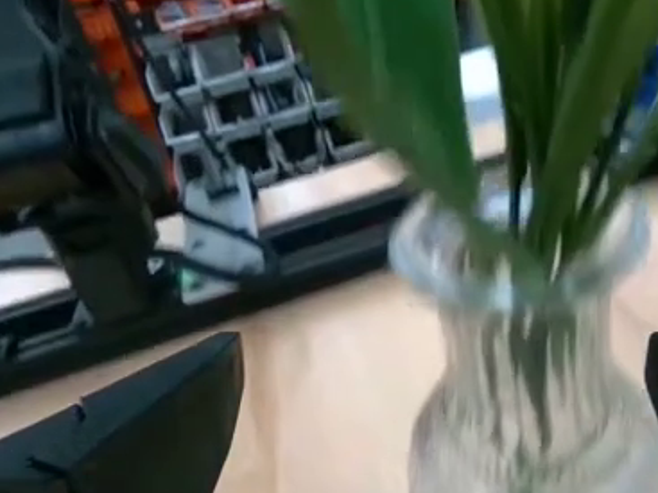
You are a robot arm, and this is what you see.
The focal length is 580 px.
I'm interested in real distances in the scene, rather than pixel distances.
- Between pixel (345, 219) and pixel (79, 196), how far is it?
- 6.1 inches
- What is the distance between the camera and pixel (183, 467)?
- 3.3 inches
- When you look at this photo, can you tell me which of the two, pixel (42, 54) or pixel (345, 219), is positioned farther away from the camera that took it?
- pixel (345, 219)
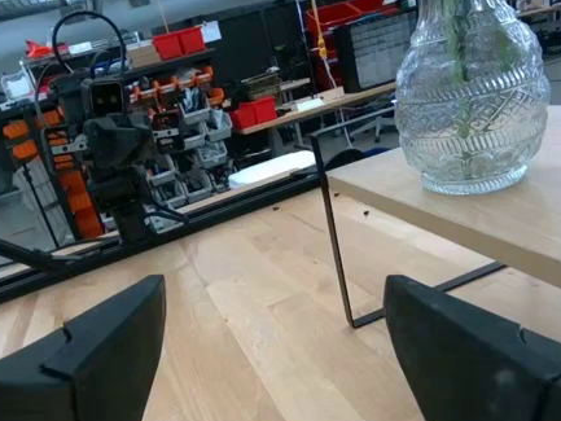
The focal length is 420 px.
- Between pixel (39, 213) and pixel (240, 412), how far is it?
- 94.0 inches
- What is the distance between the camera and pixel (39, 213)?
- 89.7 inches
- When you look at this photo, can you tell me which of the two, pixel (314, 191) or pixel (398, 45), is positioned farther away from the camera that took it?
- pixel (398, 45)
